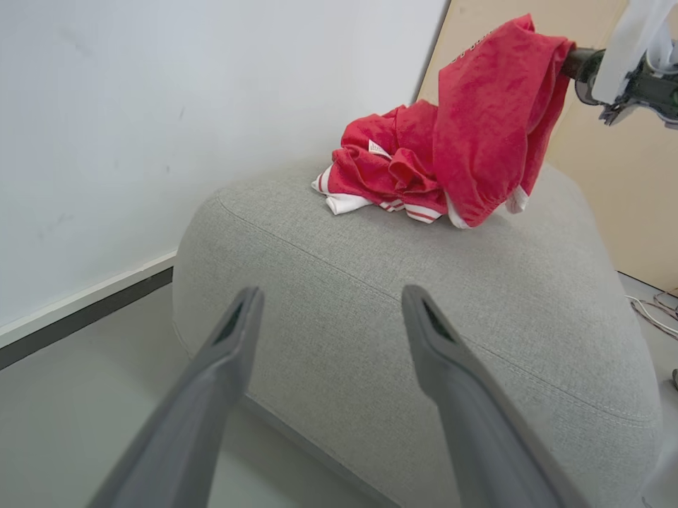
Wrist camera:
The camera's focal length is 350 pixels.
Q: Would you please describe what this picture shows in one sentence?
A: A red garment with white trim lies on a grey upholstered seat beside a pale wall, with part of it held up by a mechanical arm at the upper right and two gripper fingers in the foreground.
Q: Quick one: the spot at pixel 264,202 nearer the lens than the spot at pixel 455,21? Yes or no?
A: Yes
Q: How far is the clothing at 384,177 beyond the seat at 498,292 as seen from the camera?
A: 5.2 cm
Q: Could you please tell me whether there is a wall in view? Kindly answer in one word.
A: Yes
Q: How far away from the viewer does the spot at pixel 532,342 sit?
A: 31.0 cm
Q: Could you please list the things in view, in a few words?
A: Red garment, grey seat, wall, floor, cables, gripper fingers, mechanical arm
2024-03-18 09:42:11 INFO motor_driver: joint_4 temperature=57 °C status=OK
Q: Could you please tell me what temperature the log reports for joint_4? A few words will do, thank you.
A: 57 °C
Q: So how far away from us is the spot at pixel 43,212 in this picture?
A: 44.3 cm
